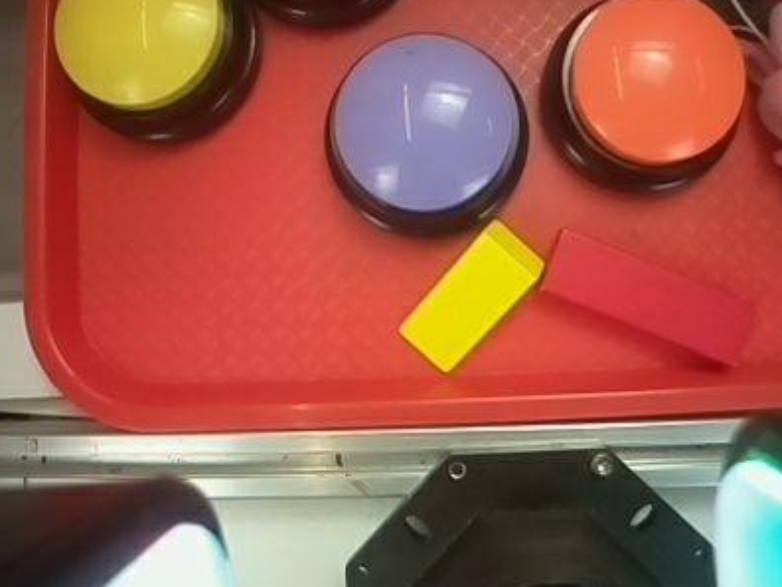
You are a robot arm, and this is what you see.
The length of the red block located at 646,297 is about 3.6in.
Between the tray located at 239,376 and the red block located at 646,297, the distance is 7.0in.
The breadth of the red block located at 646,297 is about 1.1in.
From the lens, the red block located at 646,297 is about 10.8in away.
